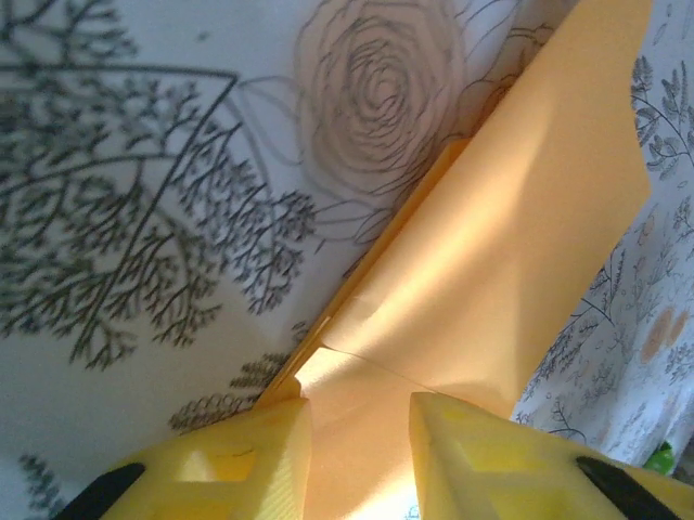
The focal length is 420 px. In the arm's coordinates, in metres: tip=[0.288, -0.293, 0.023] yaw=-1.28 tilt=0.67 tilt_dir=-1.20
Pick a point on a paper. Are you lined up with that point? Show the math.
Paper: at (502, 248)
Spot straight below the gripper: (344, 402)
Offset right in the image ≈ 0.051 m
Offset up in the image ≈ 0.025 m
Image right, in the arm's axes = (cos(yaw), sin(yaw)) = (cos(-1.28), sin(-1.28)) = (0.287, -0.958)
Image up, in the arm's axes = (-sin(yaw), cos(yaw)) = (0.958, 0.287)
Move = offset right · image right + offset up · image up = 0.051 · (0.287, -0.958) + 0.025 · (0.958, 0.287) = (0.039, -0.042) m
New position = tip + move = (0.288, -0.293) + (0.039, -0.042) = (0.327, -0.335) m
Length of the move = √(0.039² + (-0.042)²) = 0.057 m
Lined up (within 0.02 m)? 0.057 ≥ 0.02, so no
